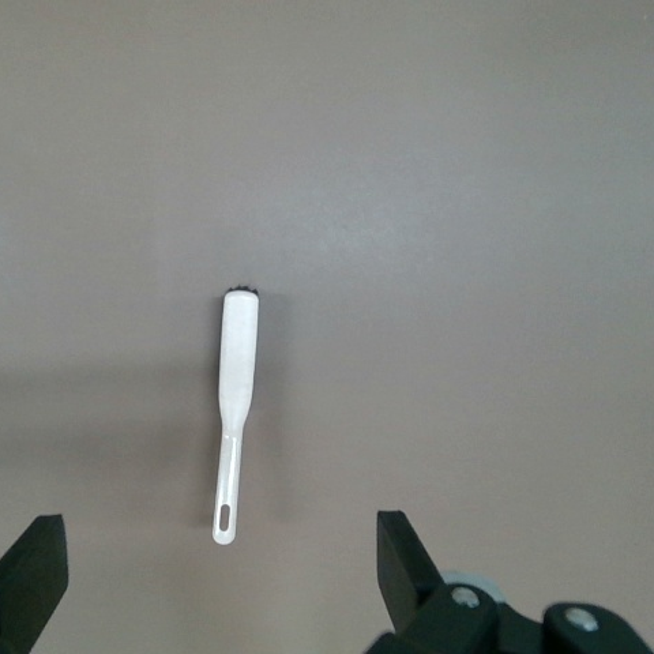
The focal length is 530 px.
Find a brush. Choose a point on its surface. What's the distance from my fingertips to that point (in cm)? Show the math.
Where the fingertips would meet: at (222, 521), depth: about 16.4 cm
Brush: at (236, 410), depth: about 59.0 cm
Forward = object depth - fingertip depth = 59.0 - 16.4 = 42.6 cm
Right of the fingertips: about -1.2 cm
Down from the fingertips: about 3.1 cm
Total distance = sqrt(forward^2 + right^2 + down^2) = sqrt(42.6^2 + (-1.2)^2 + 3.1^2) = 42.7 cm
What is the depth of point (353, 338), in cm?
63.2
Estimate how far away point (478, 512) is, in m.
0.65
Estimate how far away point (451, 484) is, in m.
0.65
